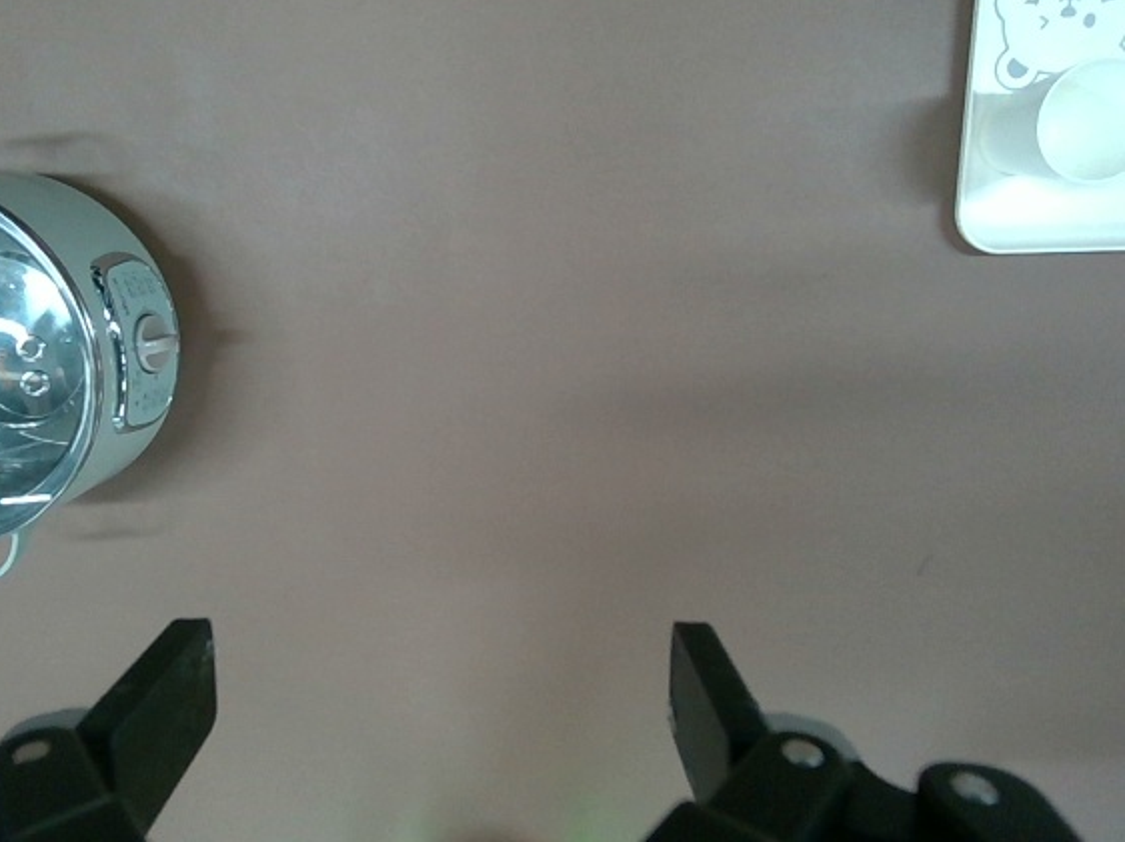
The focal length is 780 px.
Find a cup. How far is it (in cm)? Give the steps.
Pixel: (1085, 119)
Endpoints: (1053, 77), (1053, 177)
Size in the image = 177 - 77 = 100 px
Real size ≈ 6.7 cm
Depth = focal length × real size / size in the image = 780 × 6.7 / 100 = 52.3 cm
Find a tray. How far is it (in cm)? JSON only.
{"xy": [1015, 203], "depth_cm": 56.4}
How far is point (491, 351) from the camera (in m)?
0.609
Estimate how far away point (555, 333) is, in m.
0.604
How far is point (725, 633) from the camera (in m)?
0.652
